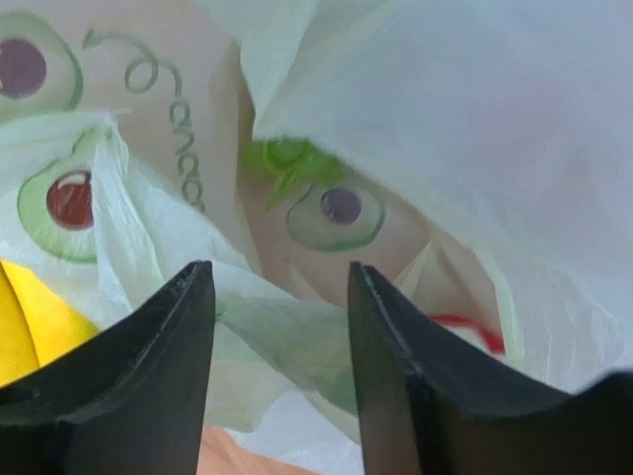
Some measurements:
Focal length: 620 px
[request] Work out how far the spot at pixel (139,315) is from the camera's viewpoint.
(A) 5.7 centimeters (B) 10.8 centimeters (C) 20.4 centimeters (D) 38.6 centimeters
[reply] (B)
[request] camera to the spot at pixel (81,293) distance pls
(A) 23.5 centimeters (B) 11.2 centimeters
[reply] (A)
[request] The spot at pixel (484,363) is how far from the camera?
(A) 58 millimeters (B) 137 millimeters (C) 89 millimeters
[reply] (C)
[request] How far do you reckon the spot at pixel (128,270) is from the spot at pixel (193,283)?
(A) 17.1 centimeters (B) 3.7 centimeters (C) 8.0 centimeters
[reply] (C)
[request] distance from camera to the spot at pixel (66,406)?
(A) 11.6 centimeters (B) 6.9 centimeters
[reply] (B)
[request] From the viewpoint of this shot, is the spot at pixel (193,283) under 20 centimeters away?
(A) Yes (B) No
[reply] (A)
